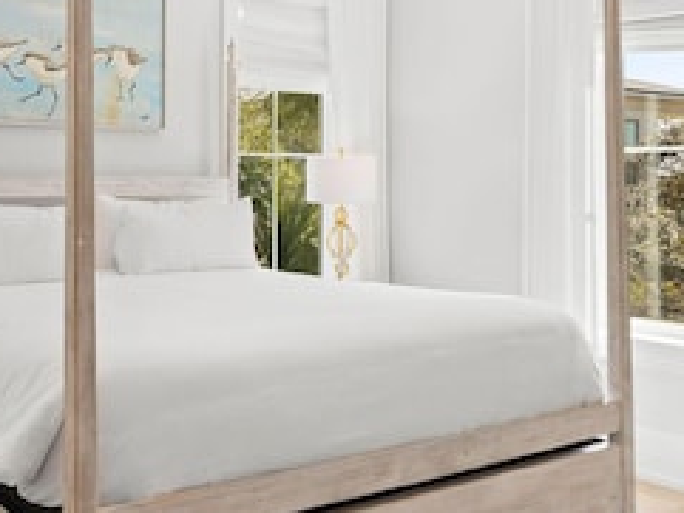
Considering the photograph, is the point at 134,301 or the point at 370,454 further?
the point at 134,301

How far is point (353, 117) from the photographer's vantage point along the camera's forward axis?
5086mm

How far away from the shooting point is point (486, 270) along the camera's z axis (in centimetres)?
487

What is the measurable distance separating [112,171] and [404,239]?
72.2 inches

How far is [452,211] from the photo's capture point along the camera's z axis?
16.4 ft

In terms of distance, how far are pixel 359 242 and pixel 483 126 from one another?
0.93m

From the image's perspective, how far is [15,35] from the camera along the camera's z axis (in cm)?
370

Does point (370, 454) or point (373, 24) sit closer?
point (370, 454)

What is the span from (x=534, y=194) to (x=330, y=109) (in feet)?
3.99

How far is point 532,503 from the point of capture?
107 inches

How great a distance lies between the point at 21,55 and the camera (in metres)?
3.73

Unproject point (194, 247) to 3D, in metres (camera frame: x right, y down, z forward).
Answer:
(-0.65, -0.04, 3.85)

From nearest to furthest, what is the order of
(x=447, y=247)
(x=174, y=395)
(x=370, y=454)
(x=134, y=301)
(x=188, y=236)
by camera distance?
(x=174, y=395) → (x=370, y=454) → (x=134, y=301) → (x=188, y=236) → (x=447, y=247)

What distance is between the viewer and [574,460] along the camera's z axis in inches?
113

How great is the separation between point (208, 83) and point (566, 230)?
184 cm

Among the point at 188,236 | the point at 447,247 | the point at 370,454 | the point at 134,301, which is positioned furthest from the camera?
the point at 447,247

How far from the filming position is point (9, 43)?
12.1 feet

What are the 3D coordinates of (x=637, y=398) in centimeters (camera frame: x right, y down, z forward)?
(124, 60, 441)

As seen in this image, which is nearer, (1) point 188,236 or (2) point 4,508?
(2) point 4,508

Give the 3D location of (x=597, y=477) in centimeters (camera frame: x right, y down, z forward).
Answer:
(70, 63, 293)

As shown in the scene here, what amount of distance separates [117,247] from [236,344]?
167 centimetres

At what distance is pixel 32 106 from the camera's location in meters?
3.79

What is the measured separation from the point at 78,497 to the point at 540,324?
5.13 ft
